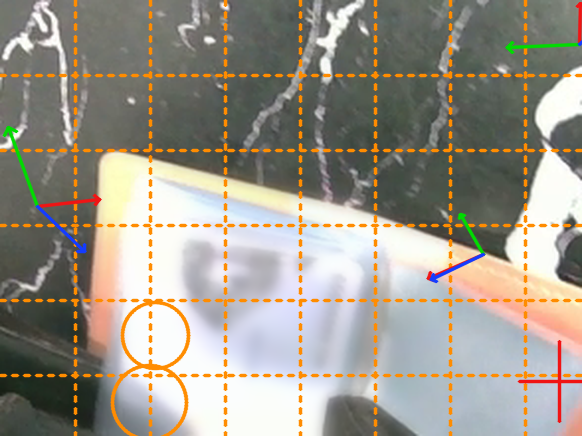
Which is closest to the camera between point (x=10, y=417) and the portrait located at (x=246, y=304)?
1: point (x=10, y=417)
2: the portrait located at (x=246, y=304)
1
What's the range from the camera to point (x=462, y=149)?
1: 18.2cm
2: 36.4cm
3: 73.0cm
1
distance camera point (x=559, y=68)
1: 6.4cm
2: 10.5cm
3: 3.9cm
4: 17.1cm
4
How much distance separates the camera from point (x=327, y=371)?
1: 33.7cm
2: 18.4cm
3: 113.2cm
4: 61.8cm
2
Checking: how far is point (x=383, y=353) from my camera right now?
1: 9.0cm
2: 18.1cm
2
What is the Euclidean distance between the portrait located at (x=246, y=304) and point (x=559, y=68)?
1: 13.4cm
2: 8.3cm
2
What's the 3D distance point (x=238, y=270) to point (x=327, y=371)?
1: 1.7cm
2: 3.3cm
2
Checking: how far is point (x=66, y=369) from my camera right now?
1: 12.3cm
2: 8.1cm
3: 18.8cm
3
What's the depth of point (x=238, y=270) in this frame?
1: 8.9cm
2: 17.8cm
2
